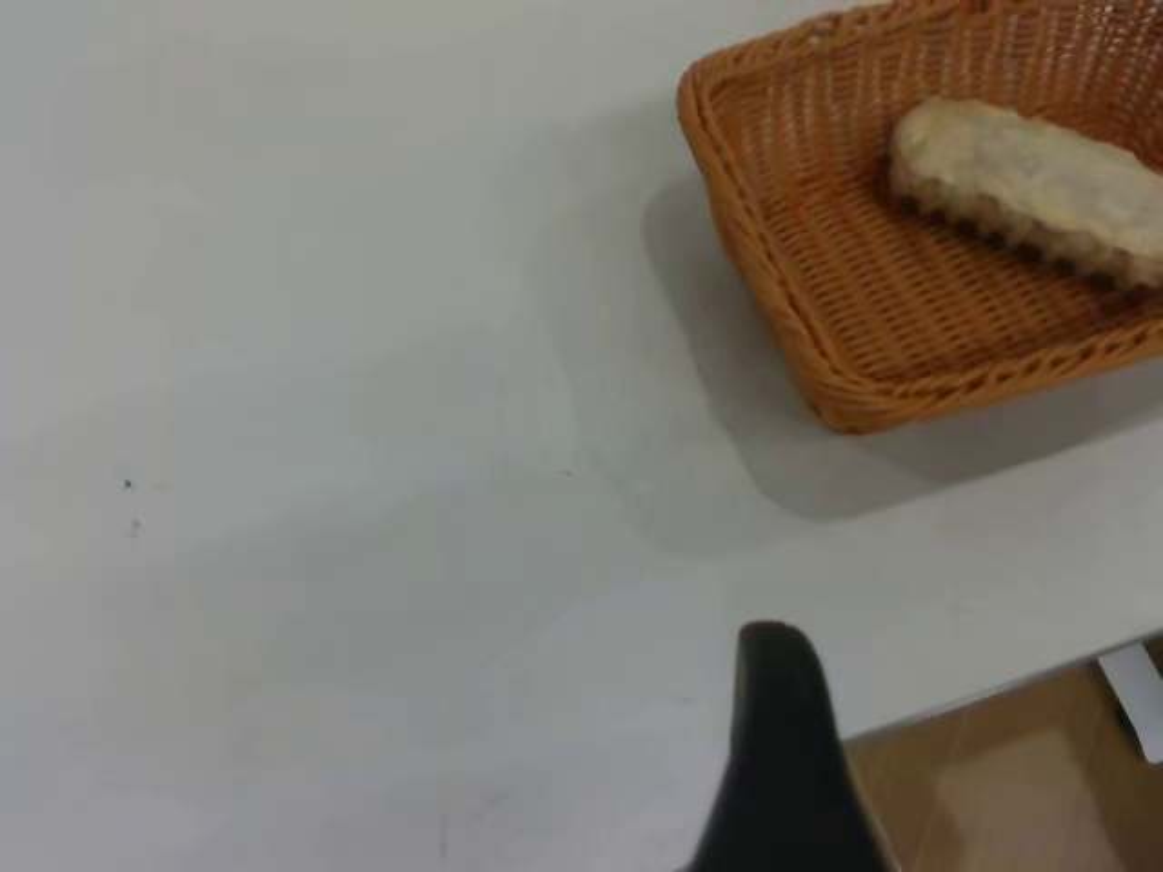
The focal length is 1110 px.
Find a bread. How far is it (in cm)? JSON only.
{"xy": [1025, 191], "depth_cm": 51.6}
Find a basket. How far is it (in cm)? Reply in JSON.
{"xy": [854, 307], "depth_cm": 53.5}
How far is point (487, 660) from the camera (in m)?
0.462
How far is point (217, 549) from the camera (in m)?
0.480
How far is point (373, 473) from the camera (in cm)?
50.0
